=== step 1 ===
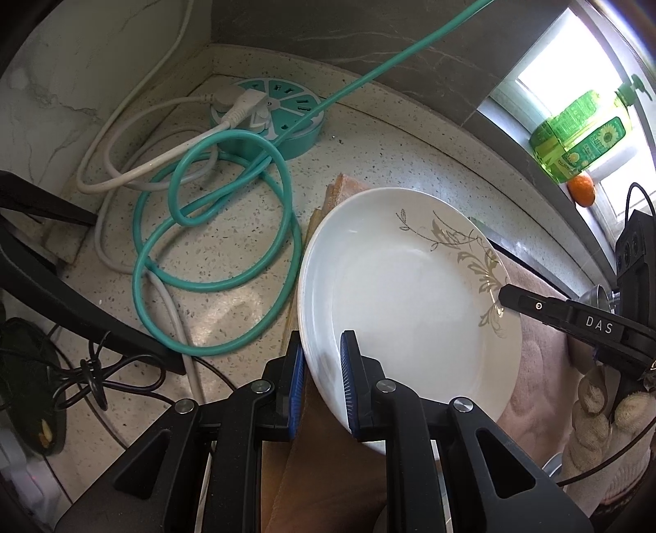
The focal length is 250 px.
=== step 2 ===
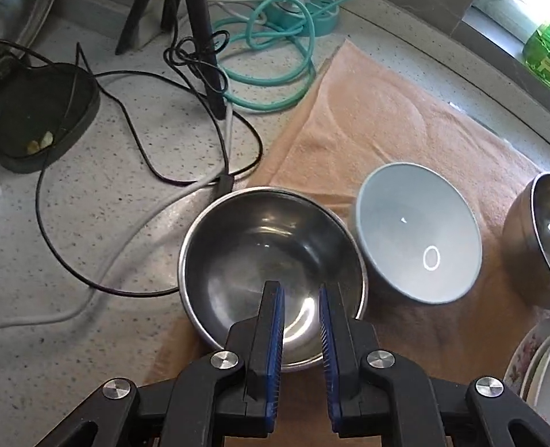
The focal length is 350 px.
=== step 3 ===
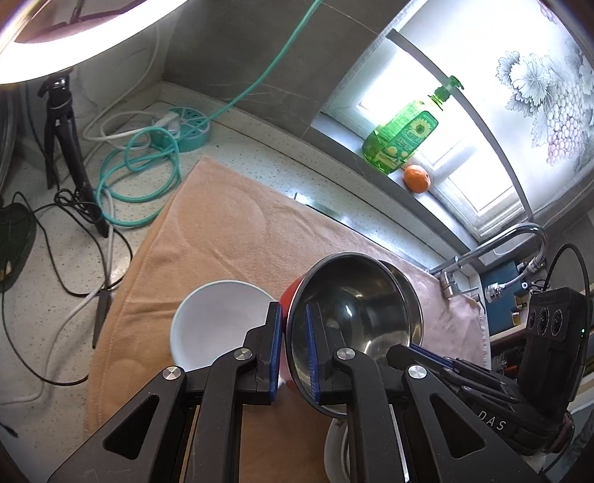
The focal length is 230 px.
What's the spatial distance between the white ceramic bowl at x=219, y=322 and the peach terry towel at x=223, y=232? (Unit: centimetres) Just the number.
12.1
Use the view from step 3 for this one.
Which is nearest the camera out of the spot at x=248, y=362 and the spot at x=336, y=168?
spot at x=248, y=362
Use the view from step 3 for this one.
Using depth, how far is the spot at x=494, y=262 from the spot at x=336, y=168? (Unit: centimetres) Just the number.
71.2
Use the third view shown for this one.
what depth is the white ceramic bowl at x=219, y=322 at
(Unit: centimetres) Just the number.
20.3
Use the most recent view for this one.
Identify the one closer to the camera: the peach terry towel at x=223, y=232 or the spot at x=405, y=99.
peach terry towel at x=223, y=232
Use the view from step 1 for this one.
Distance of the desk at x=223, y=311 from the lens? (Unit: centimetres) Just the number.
17.0
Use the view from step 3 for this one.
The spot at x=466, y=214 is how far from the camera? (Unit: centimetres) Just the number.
67.4
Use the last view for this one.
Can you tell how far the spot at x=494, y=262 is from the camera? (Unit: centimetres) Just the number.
64.0
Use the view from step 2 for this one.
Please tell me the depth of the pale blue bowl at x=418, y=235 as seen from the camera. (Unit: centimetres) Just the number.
26.6
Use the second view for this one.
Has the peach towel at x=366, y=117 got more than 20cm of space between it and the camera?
Yep
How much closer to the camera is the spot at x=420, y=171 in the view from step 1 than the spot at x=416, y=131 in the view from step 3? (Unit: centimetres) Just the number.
11.7
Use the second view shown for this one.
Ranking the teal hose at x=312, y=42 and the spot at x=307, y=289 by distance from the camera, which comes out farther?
teal hose at x=312, y=42
